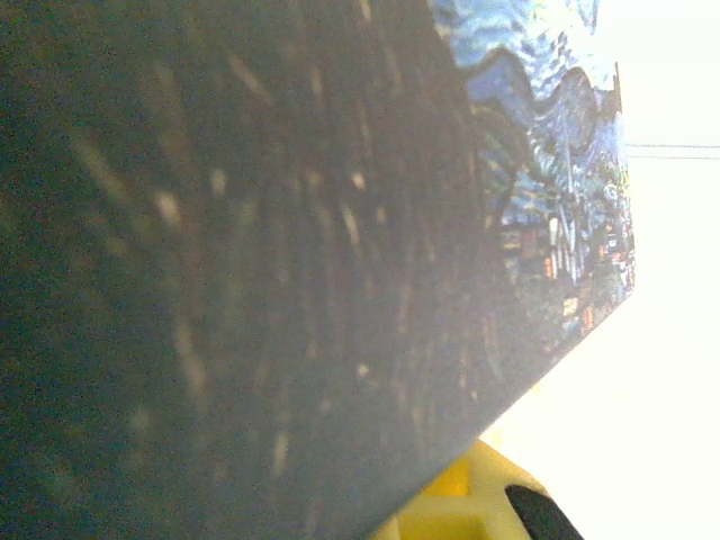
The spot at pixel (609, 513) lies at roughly 25 inches from the camera.
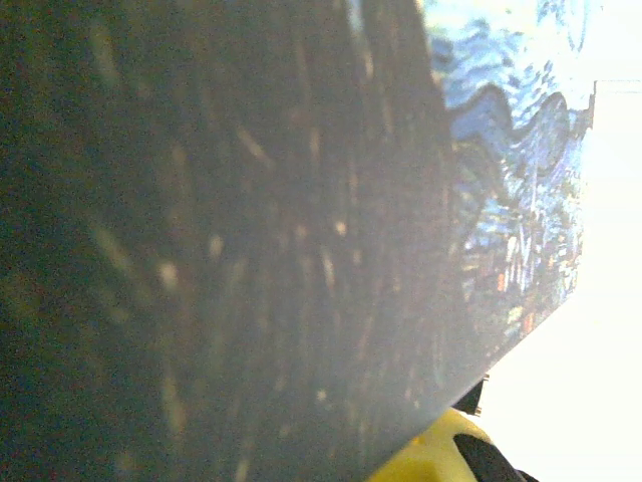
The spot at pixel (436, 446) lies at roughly 2 inches from the camera.
